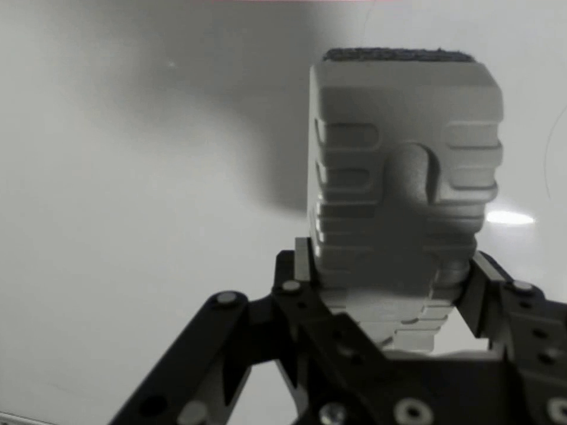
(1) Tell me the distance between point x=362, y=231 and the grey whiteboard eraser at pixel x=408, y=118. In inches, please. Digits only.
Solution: 1.5
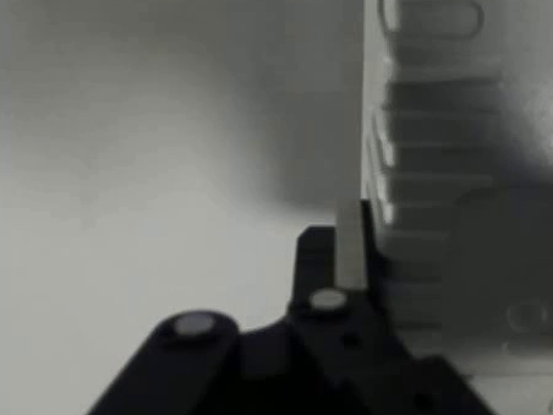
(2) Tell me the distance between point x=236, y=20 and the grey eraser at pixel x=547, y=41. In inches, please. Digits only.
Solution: 7.7
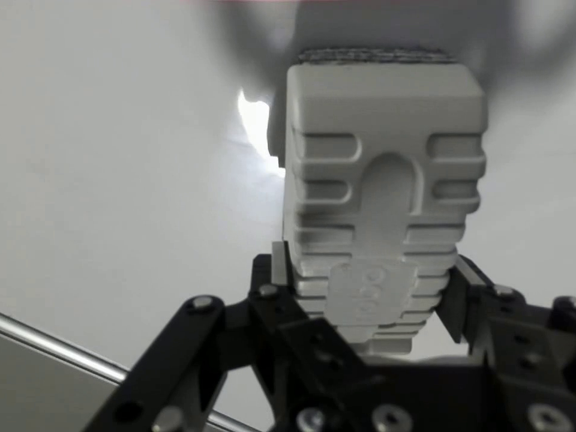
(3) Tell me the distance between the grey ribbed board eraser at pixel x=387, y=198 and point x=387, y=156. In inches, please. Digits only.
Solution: 0.5
